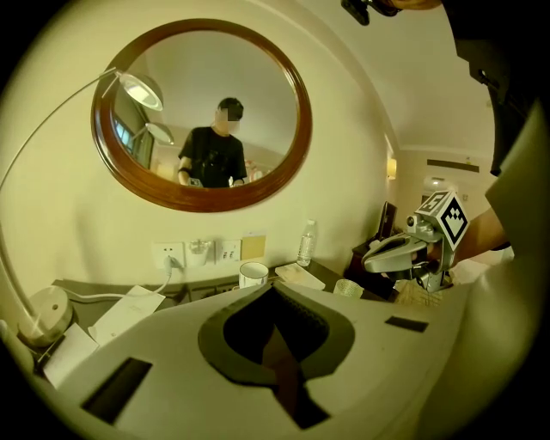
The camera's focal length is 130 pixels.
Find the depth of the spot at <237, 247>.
45.0 centimetres
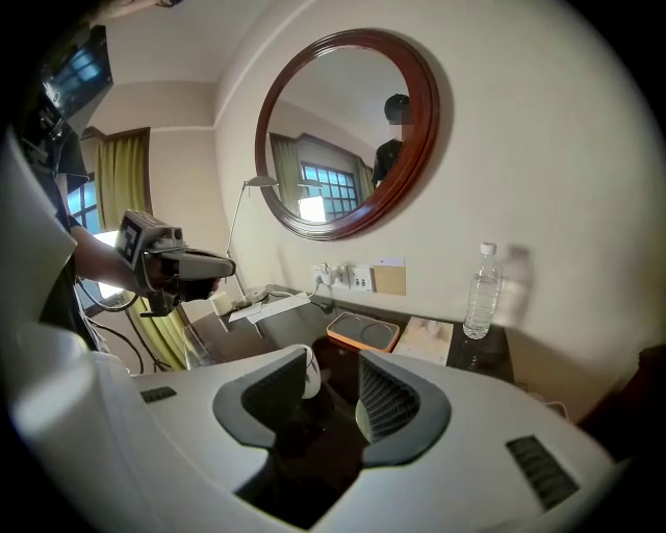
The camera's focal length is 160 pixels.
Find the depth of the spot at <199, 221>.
101.7 centimetres
